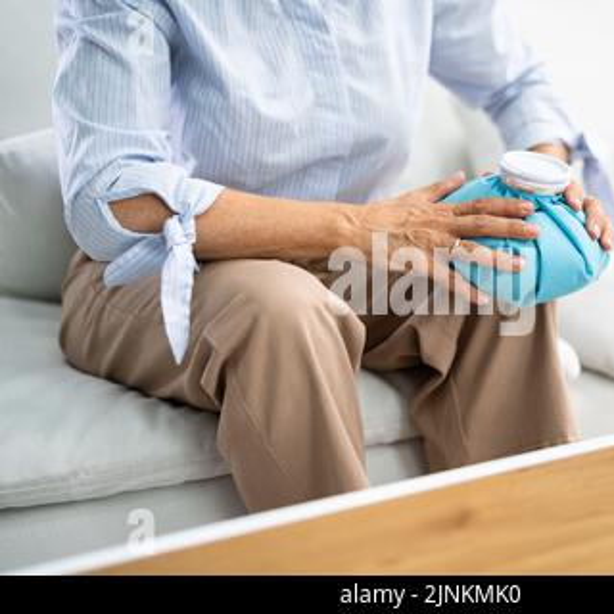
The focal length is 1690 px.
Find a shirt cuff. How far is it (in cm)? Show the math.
Location: (164, 242)
Edge pixels: (156, 164), (177, 361)
Apparent size = √((177 − 156)² + (361 − 164)²) = 198 px
Physical size ≈ 19.7 cm
Depth = focal length × physical size / apparent size = 1690 × 19.7 / 198 = 168.1 cm
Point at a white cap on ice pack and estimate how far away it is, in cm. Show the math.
Location: (534, 171)
Edge pixels: (501, 165), (570, 179)
Apparent size = √((570 − 501)² + (179 − 165)²) = 70 px
Physical size ≈ 7.0 cm
Depth = focal length × physical size / apparent size = 1690 × 7.0 / 70 = 169.0 cm
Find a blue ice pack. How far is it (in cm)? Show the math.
Location: (549, 248)
Edge pixels: (513, 152), (551, 300)
Apparent size = √((551 − 513)² + (300 − 152)²) = 153 px
Physical size ≈ 15.4 cm
Depth = focal length × physical size / apparent size = 1690 × 15.4 / 153 = 170.1 cm
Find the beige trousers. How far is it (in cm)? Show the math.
Location: (313, 373)
Edge pixels: (64, 334), (566, 411)
Apparent size = √((566 − 64)² + (411 − 334)²) = 508 px
Physical size ≈ 50.4 cm
Depth = focal length × physical size / apparent size = 1690 × 50.4 / 508 = 167.7 cm
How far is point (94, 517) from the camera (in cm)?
170.3
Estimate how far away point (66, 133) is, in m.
1.712
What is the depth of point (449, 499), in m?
1.448
